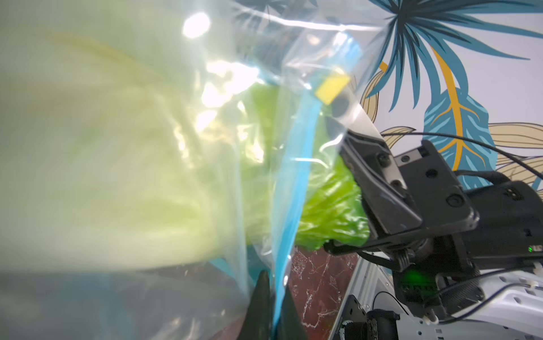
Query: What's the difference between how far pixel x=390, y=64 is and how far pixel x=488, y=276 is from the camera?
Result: 13 inches
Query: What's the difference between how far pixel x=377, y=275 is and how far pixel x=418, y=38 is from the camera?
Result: 7 inches
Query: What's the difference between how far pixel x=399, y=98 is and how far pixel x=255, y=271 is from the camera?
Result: 17 inches
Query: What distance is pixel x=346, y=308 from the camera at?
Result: 20 inches
